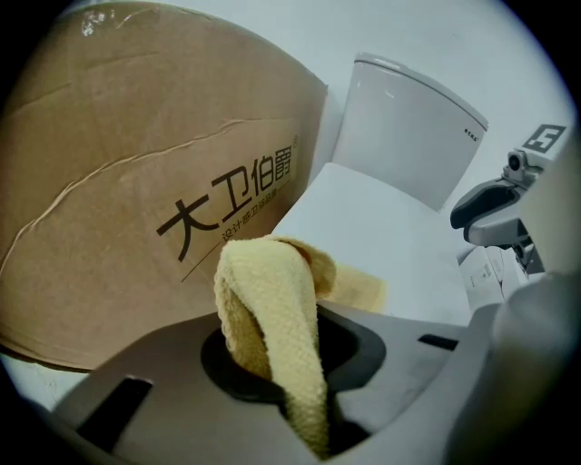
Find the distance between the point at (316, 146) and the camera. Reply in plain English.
The range from the camera to the point at (316, 146) is 0.488 metres.
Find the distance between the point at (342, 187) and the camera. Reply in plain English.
The range from the camera to the point at (342, 187) is 0.255 metres.
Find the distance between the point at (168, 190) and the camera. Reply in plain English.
The range from the camera to the point at (168, 190) is 0.111 metres.
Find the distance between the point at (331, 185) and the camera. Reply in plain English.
The range from the camera to the point at (331, 185) is 0.255 metres.
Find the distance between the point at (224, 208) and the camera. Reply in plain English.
The range from the camera to the point at (224, 208) is 0.208 metres.
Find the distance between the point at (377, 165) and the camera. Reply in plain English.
The range from the camera to the point at (377, 165) is 0.298 metres.
